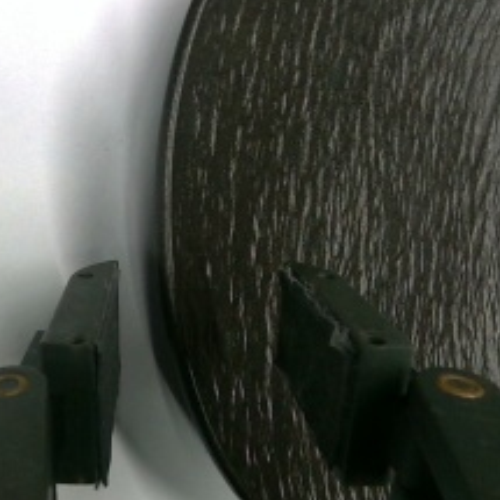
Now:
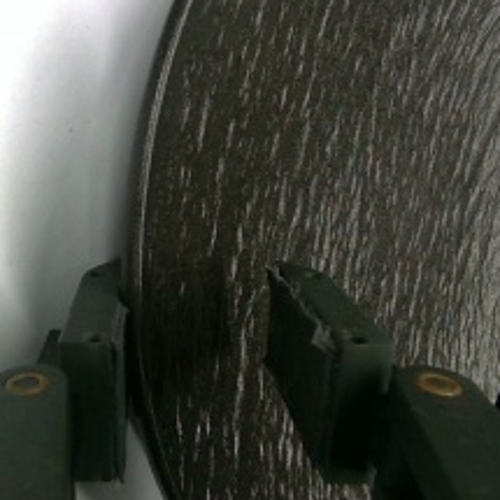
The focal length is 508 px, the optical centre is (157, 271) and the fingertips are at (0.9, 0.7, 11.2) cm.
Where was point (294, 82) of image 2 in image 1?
[292, 89]
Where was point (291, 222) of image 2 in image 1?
[303, 211]
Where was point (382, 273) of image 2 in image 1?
[396, 253]
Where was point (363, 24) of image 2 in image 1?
[352, 32]
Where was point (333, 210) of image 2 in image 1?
[341, 198]
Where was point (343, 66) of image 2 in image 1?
[336, 71]
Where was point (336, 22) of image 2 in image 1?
[325, 33]
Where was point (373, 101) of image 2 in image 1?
[369, 98]
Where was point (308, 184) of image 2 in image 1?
[315, 177]
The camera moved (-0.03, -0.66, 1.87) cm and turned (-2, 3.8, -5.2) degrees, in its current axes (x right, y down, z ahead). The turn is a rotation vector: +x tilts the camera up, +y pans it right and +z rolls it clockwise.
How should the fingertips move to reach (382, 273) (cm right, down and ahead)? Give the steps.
In image 1: (396, 253)
Lens distortion: small
Corrected for the turn = (396, 253) rotated by (2, -3.8, 5.2) degrees = (358, 256)
Disparity in x = 358 − 382 = -24 px
Pixels from centre = 358 − 157 = 201 px
Depth = (focal length × move right − pixels from centre × move ahead) / disparity = (508 × (-0.03) − 201 × 1.87) / (-24) = (-15.24 − 375.87) / (-24) = -391.11 / (-24) = 16.3 cm
Right of the camera = (x − centre x) × depth / focal length = (382 − 157) × 16.3 / 508 = 7.2 cm
Down from the camera = (y − centre y) × depth / focal length = (273 − 271) × 16.3 / 508 = 0.1 cm
Offset = (right, down, depth) − fingertips = (7.2, 0.1, 16.3) − (0.9, 0.7, 11.2) = (6.3, -0.6, 5.1) cm
Is that point where the fingertips would close? no
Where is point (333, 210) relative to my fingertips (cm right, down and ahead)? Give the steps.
In image 1: (341, 198)
Lens distortion: small
Corrected for the turn = (341, 198) rotated by (2, -3.8, 5.2) degrees = (311, 197)
Disparity in x = 311 − 333 = -22 px
Pixels from centre = 311 − 157 = 154 px
Depth = (focal length × move right − pixels from centre × move ahead) / disparity = (508 × (-0.03) − 154 × 1.87) / (-22) = (-15.24 − 287.98) / (-22) = -303.22 / (-22) = 13.8 cm
Right of the camera = (x − centre x) × depth / focal length = (333 − 157) × 13.8 / 508 = 4.8 cm
Down from the camera = (y − centre y) × depth / focal length = (210 − 271) × 13.8 / 508 = -1.7 cm
Offset = (right, down, depth) − fingertips = (4.8, -1.7, 13.8) − (0.9, 0.7, 11.2) = (3.9, -2.4, 2.6) cm
Is that point where the fingertips would close? no
